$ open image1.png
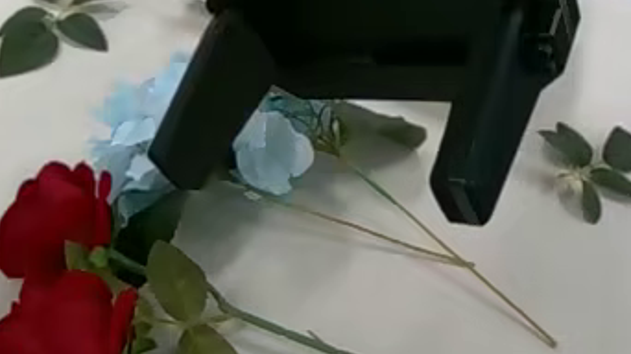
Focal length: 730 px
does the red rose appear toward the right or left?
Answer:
left
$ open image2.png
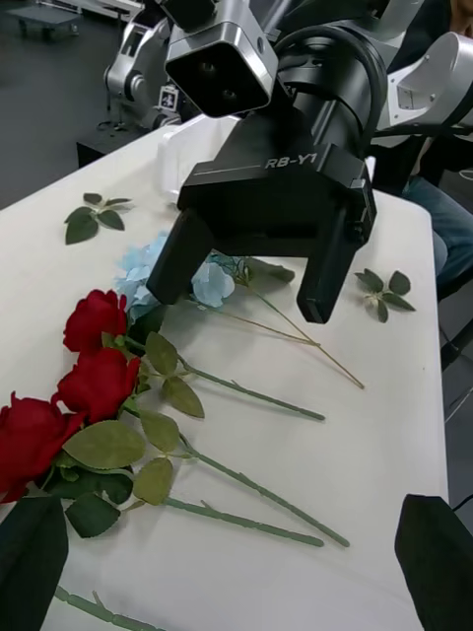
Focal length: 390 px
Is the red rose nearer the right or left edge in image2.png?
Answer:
left
